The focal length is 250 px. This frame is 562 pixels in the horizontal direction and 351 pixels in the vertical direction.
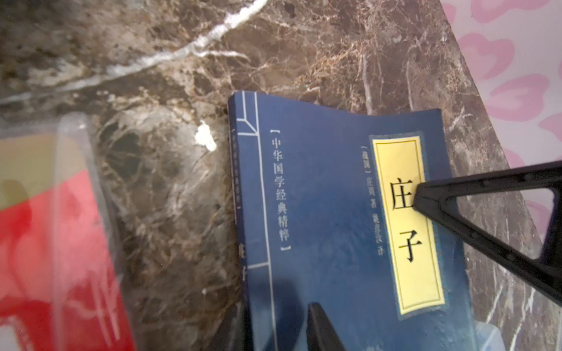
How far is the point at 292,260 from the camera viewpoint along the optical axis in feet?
0.32

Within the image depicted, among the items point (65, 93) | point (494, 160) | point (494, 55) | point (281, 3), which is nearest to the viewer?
point (65, 93)

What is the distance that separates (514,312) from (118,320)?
327mm

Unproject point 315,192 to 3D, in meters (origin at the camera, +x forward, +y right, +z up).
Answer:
(0.111, 0.015, -0.007)

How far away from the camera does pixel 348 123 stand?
129 mm

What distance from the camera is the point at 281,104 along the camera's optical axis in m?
0.11

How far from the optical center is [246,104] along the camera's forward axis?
99 mm

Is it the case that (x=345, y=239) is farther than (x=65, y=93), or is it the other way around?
(x=345, y=239)

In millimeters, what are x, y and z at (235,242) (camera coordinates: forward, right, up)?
(99, -19, -25)

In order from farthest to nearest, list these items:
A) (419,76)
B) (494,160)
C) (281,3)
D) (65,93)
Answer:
(494,160) → (419,76) → (281,3) → (65,93)

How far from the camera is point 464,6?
303mm

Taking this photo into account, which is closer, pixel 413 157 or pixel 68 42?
pixel 68 42

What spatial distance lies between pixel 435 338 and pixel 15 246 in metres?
0.17

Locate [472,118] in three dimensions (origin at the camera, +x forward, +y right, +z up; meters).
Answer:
(0.255, 0.195, 0.055)

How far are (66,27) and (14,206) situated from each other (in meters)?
0.06

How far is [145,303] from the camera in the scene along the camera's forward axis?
0.08m

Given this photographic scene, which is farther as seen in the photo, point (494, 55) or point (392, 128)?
point (494, 55)

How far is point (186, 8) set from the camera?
0.10m

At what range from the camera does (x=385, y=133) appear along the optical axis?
0.468ft

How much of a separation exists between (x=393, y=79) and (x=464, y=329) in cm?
15.5

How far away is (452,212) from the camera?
137 mm

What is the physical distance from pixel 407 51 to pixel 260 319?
0.706 feet

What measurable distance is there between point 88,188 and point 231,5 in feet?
0.32
